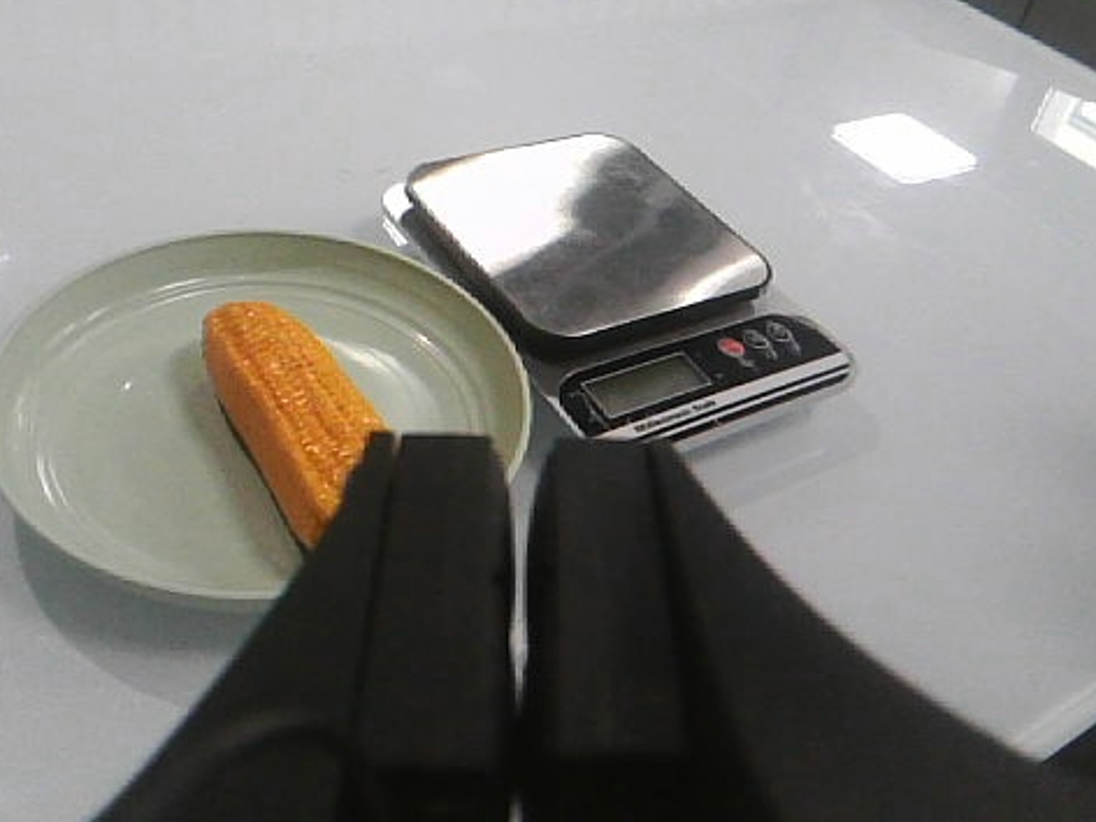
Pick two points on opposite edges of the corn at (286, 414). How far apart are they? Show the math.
Actual size ≈ 4.3 cm
Edge pixels: (242, 439), (350, 379)
Apparent size = √((350 - 242)² + (439 - 379)²) = 124 px
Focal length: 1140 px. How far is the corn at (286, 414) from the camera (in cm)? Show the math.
Depth = focal length × actual size / apparent size = 1140 × 4.3 / 124 = 39.5 cm
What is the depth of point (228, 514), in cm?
40.3
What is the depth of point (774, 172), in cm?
68.5
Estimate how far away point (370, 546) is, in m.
0.092
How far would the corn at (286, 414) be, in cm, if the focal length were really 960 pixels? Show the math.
Depth = focal length × actual size / apparent size = 960 × 4.3 / 124 = 33.3 cm
